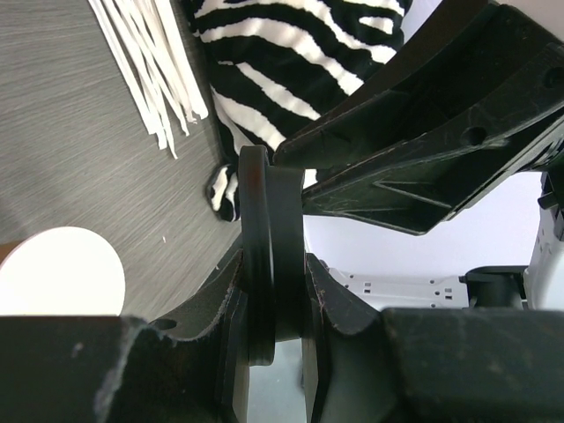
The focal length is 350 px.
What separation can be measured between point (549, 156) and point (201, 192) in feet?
1.35

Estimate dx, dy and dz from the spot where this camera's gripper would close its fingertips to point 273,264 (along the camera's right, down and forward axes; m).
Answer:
(0.000, -0.002, -0.041)

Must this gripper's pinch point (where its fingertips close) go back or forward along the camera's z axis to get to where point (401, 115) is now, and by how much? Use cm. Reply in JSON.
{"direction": "forward", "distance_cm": 2.5}

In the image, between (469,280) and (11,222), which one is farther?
(469,280)

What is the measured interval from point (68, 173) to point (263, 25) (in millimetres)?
303

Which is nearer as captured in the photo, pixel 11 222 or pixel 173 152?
pixel 11 222

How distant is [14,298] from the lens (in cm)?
19.2

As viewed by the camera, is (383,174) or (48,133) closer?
(383,174)

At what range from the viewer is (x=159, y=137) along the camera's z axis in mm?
428

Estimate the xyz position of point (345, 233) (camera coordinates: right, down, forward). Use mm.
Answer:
(152, 50, 838)

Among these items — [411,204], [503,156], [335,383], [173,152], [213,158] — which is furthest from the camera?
[213,158]

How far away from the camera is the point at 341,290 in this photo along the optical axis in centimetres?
9.6

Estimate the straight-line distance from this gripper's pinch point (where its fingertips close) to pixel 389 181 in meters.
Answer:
0.07

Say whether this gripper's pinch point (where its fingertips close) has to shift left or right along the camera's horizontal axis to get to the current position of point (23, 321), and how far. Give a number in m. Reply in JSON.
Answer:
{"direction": "left", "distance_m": 0.022}

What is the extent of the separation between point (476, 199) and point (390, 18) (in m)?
0.42

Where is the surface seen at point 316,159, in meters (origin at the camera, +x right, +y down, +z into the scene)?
(0.018, -0.028, 0.181)

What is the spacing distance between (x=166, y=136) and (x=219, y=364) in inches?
16.26

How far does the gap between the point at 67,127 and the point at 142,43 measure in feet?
0.49

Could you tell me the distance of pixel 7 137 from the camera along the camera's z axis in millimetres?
275

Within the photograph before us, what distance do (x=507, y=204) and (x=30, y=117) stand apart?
2.560 feet

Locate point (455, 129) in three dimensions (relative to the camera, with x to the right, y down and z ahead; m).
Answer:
(0.074, -0.036, 0.149)

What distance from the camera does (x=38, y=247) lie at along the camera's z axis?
20.6 centimetres

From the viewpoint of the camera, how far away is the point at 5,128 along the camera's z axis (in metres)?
0.28

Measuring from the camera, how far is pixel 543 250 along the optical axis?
0.32 m

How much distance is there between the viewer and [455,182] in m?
0.18

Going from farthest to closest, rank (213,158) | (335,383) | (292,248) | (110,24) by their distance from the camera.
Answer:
(213,158), (110,24), (292,248), (335,383)

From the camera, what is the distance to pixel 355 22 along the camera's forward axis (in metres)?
0.48
